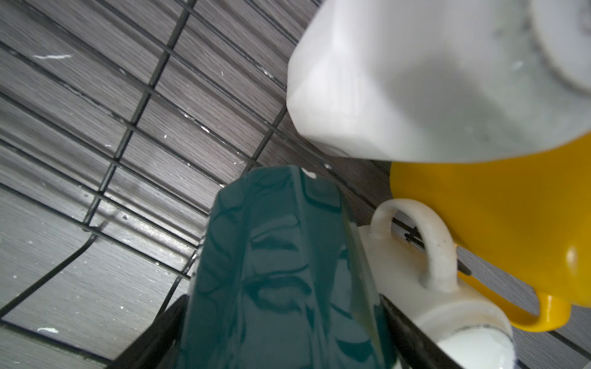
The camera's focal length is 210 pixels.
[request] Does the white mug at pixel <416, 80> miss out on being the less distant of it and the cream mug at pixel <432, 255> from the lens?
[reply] no
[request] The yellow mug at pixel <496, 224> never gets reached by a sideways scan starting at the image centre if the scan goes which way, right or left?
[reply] left
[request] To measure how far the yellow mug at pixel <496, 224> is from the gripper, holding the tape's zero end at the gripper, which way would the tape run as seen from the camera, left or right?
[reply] right
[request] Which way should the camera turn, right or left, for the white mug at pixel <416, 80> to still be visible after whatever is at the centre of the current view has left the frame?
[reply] right
